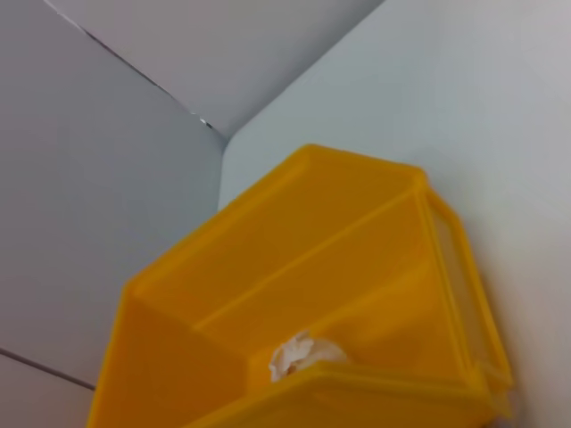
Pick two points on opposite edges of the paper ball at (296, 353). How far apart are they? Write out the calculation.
Physical span ~ 4.0 cm
Edges: (270, 361), (334, 343)
Apparent span = sqrt((334 - 270)**2 + (361 - 343)**2) = 66 px
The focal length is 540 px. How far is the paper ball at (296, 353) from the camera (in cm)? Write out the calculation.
Distance from the camera = focal length * physical span / apparent span = 540 * 4.0 / 66 = 32.7 cm
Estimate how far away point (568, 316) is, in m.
0.27
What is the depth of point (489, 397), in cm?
22.5
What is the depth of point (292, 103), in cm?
64.8
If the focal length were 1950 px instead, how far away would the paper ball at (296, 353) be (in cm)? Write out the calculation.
Distance from the camera = focal length * physical span / apparent span = 1950 * 4.0 / 66 = 118.2 cm
